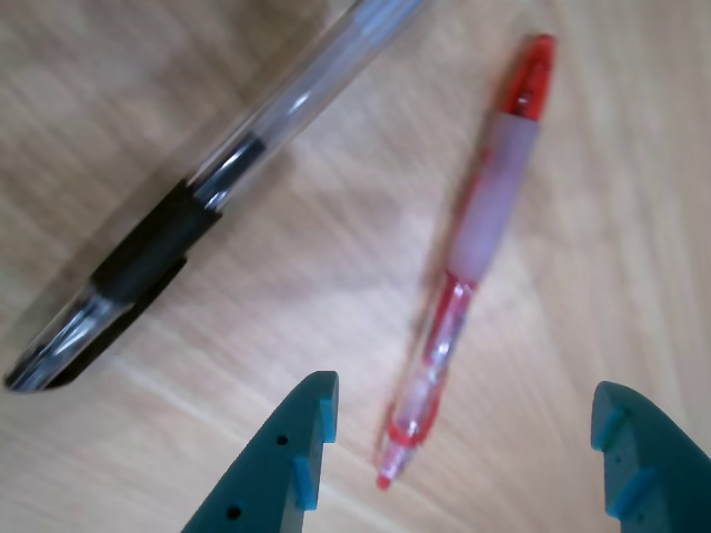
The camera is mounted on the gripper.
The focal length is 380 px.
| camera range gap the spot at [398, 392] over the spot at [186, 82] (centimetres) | 8 |
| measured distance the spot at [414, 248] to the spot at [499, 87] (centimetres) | 6 |
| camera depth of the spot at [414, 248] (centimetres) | 16 |
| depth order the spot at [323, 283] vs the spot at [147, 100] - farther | spot at [323, 283] |
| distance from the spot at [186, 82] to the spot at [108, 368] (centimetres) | 12 |
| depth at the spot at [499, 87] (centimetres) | 14 |
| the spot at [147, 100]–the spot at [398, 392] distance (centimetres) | 17 |
